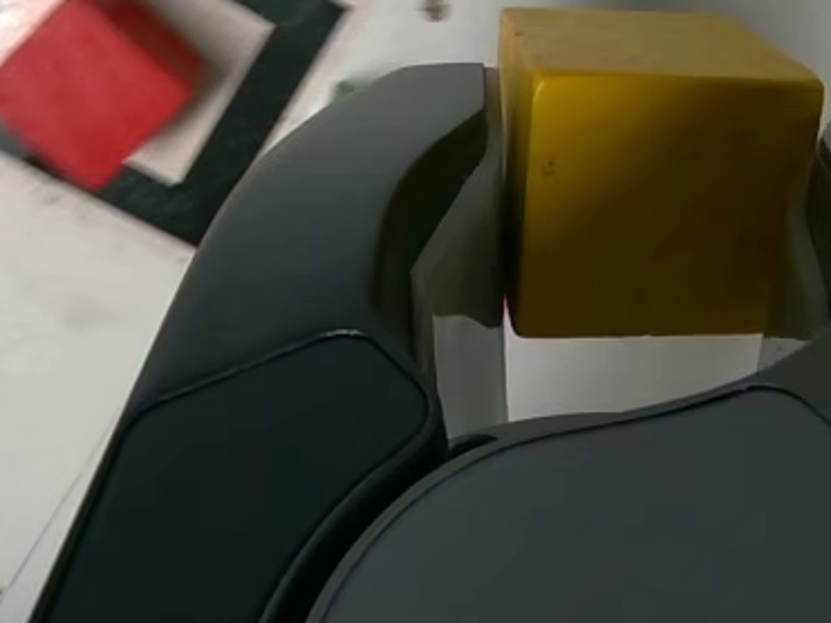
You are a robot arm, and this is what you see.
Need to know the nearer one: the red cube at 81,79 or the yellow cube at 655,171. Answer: the yellow cube
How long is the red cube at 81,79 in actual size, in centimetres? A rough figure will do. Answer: approximately 6 cm
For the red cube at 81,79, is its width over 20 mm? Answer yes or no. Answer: yes
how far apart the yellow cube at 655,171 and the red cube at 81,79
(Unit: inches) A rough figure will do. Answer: approximately 7 in
